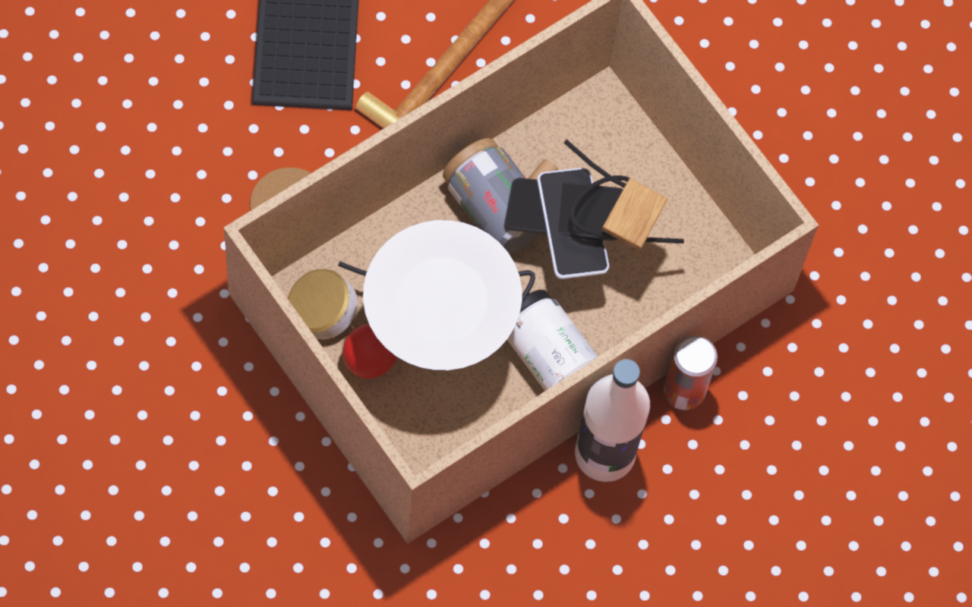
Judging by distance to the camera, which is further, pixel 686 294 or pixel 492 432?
pixel 686 294

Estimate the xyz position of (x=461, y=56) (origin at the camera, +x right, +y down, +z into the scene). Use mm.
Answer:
(-32, -322, 4149)

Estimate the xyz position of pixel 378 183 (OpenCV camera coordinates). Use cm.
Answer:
(-13.5, -15.1, 400.0)

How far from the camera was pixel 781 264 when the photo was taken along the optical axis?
392.0cm

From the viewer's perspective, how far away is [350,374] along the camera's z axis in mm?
4002

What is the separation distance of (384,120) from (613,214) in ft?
1.20

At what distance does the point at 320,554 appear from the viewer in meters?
3.92

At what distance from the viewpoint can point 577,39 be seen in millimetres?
4010

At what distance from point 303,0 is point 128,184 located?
34.0 centimetres

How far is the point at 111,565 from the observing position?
3.90 m

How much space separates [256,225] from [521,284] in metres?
0.39

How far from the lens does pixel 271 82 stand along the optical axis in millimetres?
4130

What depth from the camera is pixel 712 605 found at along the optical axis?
392.0 centimetres

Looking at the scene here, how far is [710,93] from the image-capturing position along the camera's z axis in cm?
392.6

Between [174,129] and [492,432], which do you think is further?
[174,129]

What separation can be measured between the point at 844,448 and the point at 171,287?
2.866ft

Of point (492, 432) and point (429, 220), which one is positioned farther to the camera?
point (429, 220)
